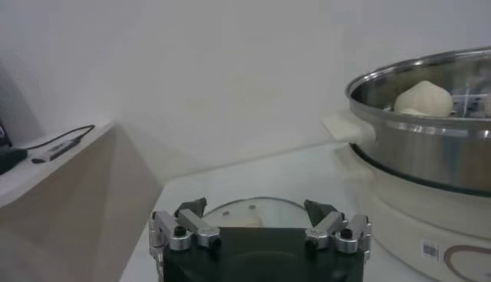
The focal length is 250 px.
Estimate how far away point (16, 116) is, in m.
0.645
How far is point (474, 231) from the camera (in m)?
0.245
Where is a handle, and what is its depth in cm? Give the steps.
Pixel: (348, 129)
Edge pixels: (328, 131), (369, 123)
Apparent size = sqrt((369 - 328)^2 + (131 - 123)^2) = 42 px
Physical size: about 4.8 cm
Depth = focal length * physical size / apparent size = 250 * 4.8 / 42 = 28.6 cm
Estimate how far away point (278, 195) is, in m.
0.534
